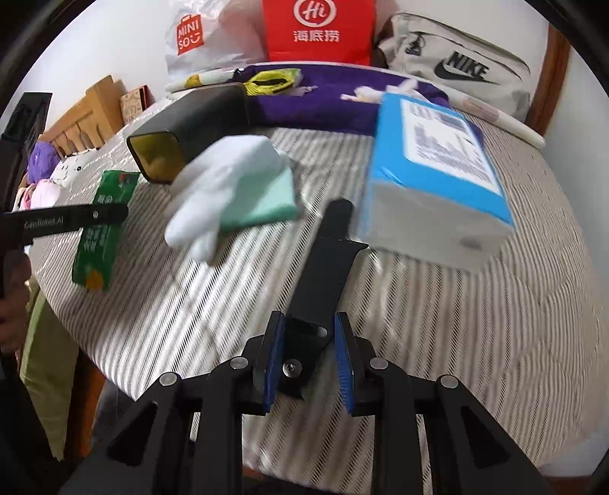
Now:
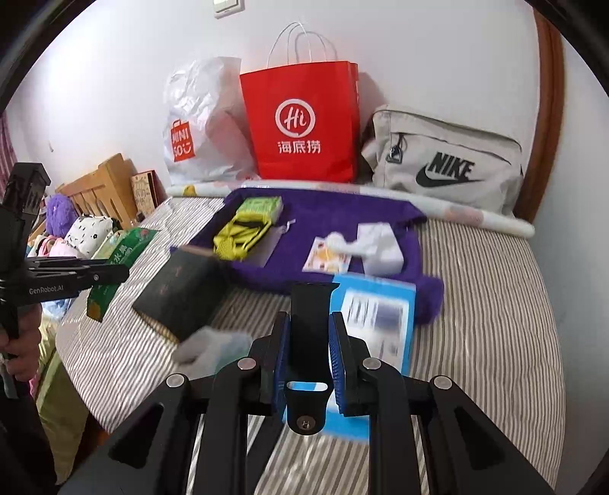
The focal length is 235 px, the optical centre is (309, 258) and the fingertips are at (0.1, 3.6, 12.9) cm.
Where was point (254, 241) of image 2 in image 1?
[279, 88]
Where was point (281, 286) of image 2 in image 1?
[313, 117]
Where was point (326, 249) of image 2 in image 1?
[358, 97]
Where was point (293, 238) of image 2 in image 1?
[318, 95]
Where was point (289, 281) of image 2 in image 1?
[322, 112]
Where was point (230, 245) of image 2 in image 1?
[254, 87]
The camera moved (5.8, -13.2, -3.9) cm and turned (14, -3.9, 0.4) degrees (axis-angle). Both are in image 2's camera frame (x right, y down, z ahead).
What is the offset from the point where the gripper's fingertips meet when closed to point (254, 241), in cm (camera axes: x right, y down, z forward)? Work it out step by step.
Same point in image 1: (279, 88)
Lens distortion: too large to triangulate
Estimated depth ≈ 33.4 cm
Right of the camera = (x - centre x) · depth / focal length = (254 - 309) · 33.4 / 235 = -7.8 cm
Down from the camera = (y - centre y) · depth / focal length = (241 - 258) · 33.4 / 235 = -2.4 cm
From the fingertips = (right, down, depth) - fingertips = (-7.8, -2.4, 33.4) - (0.1, 3.6, 12.9) = (-7.9, -6.0, 20.5) cm
Between the fingers? no
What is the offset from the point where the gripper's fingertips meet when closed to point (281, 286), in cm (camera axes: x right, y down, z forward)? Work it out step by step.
Same point in image 1: (313, 117)
Lens distortion: too large to triangulate
Estimated depth ≈ 28.8 cm
Right of the camera = (x - centre x) · depth / focal length = (281 - 309) · 28.8 / 235 = -3.4 cm
Down from the camera = (y - centre y) · depth / focal length = (286 - 258) · 28.8 / 235 = 3.4 cm
From the fingertips = (right, down, depth) - fingertips = (-3.4, 3.4, 28.8) - (0.1, 3.6, 12.9) = (-3.5, -0.2, 15.9) cm
Between the fingers? no
